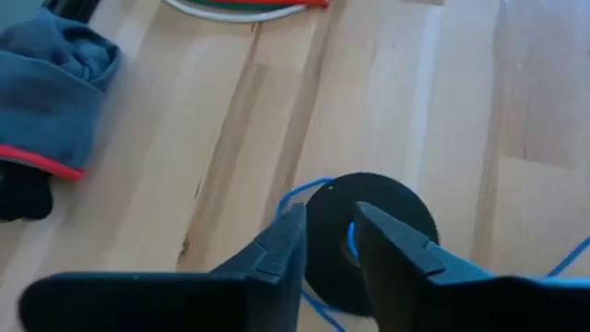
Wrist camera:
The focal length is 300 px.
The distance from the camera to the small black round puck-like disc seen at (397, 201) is 16cm.
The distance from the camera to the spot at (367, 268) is 9cm.
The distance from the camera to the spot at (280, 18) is 22cm.
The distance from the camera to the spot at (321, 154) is 19cm.
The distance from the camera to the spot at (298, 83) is 21cm.
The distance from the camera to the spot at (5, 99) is 16cm.
